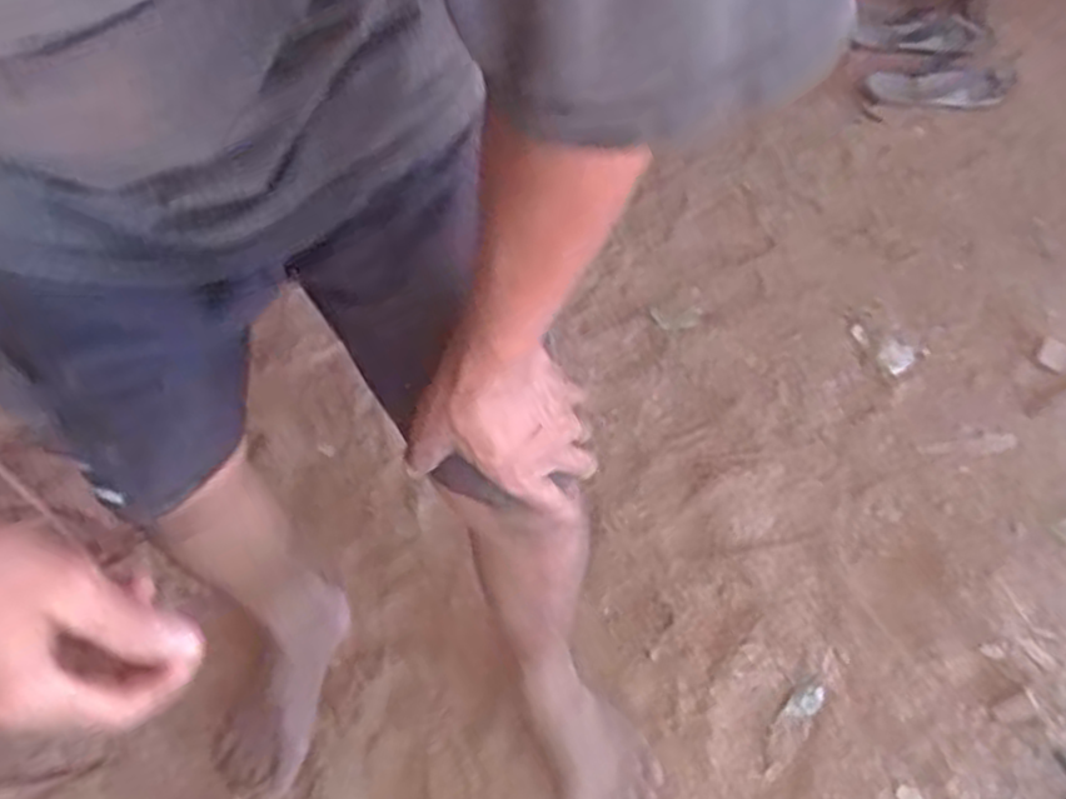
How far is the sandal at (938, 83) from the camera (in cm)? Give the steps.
Endpoints: (861, 86), (1012, 86)
Physical size ≈ 25.6 cm
Apparent size = 1012 - 861 = 151 px
Focal length ≈ 940 px
Distance = focal length × physical size / apparent size = 940 × 25.6 / 151 = 159.4 cm
